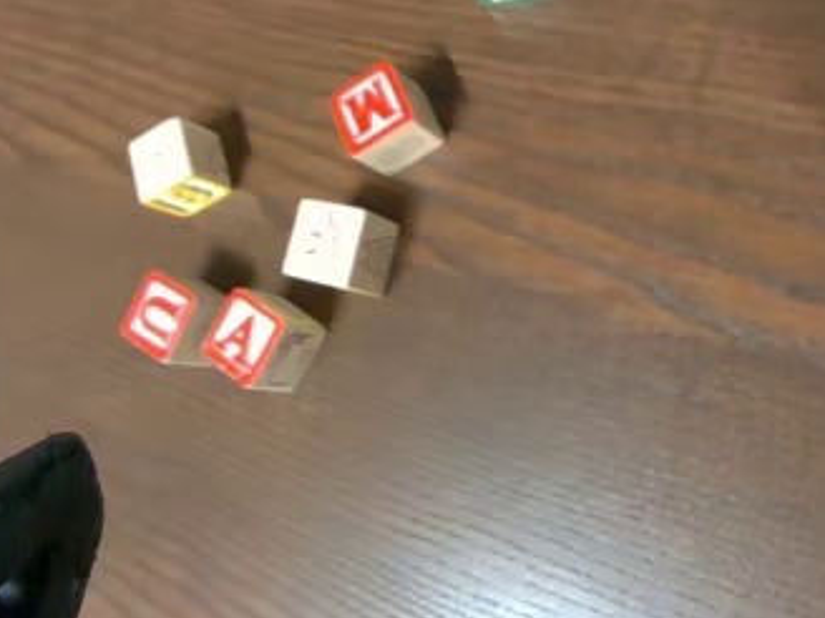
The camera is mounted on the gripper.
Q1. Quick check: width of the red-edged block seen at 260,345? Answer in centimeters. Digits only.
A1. 4.0

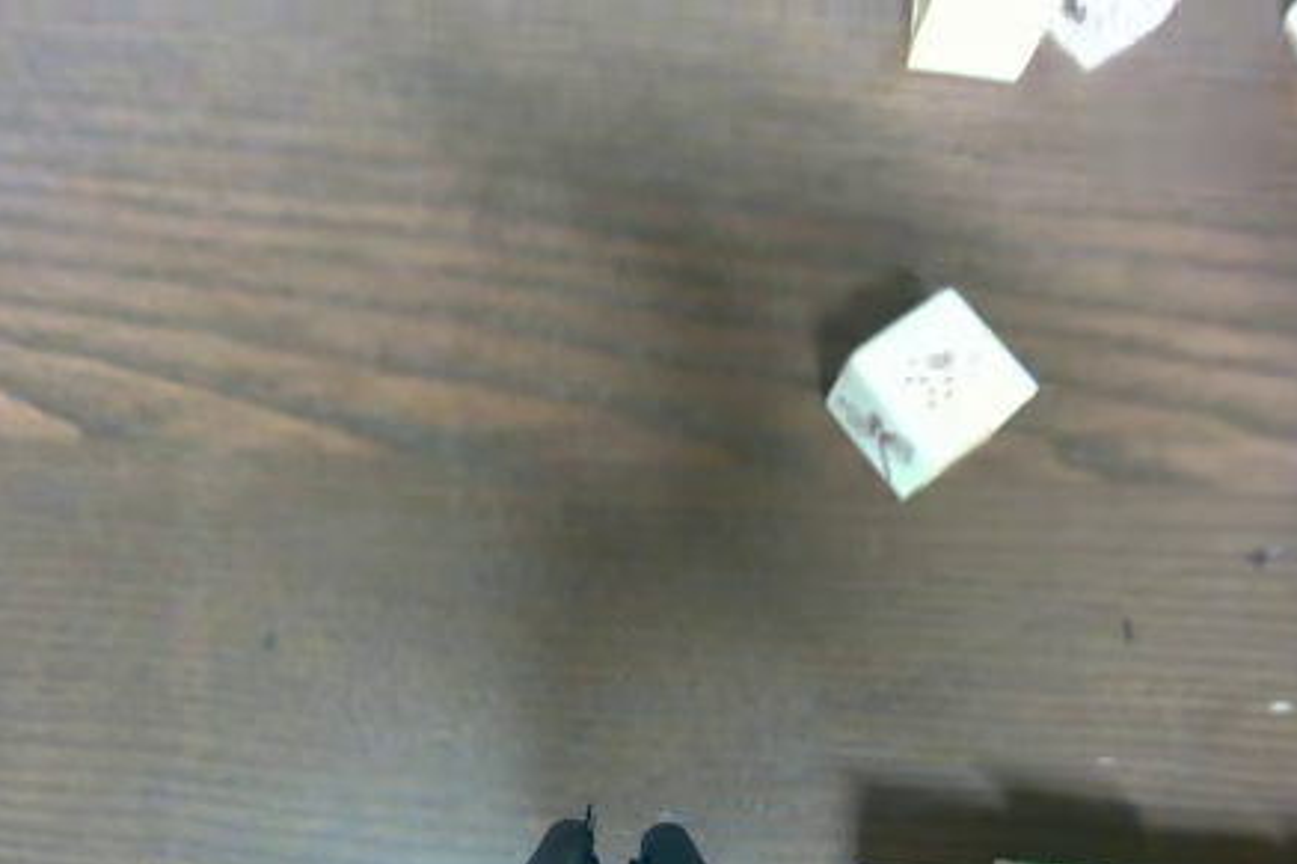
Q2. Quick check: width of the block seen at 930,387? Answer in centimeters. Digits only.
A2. 3.8

